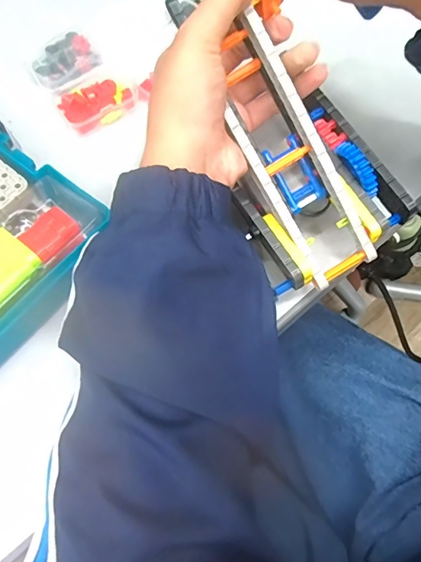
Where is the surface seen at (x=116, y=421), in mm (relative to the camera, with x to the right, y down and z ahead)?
(-42, 63, 195)

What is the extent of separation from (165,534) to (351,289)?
739 mm

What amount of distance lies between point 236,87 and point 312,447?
31.3cm

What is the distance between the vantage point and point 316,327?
437 millimetres

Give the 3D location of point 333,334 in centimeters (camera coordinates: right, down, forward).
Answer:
(12.2, 5.3, 43.0)

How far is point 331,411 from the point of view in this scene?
385mm

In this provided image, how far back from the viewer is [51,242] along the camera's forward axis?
0.26 m

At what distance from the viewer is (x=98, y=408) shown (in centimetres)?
19.9

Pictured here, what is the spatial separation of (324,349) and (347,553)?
173mm

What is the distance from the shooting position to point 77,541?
182mm

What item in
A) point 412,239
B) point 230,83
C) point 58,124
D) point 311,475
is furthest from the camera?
point 412,239

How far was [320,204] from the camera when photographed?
0.938 feet

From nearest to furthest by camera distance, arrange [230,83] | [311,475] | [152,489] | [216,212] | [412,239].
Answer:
[152,489] < [216,212] < [230,83] < [311,475] < [412,239]

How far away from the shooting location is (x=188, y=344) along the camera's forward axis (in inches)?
8.29

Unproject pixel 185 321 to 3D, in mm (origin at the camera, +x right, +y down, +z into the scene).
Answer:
(-12, 19, 211)

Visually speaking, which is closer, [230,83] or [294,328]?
[230,83]

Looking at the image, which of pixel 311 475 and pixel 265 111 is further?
pixel 311 475

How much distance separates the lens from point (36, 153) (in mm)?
347

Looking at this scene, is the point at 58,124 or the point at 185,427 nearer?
the point at 185,427

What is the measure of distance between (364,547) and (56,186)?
0.37m

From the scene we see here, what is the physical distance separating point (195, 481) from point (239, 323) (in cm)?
7.8

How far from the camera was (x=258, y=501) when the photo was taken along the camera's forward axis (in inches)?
15.59

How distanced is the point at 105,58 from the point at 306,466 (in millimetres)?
410
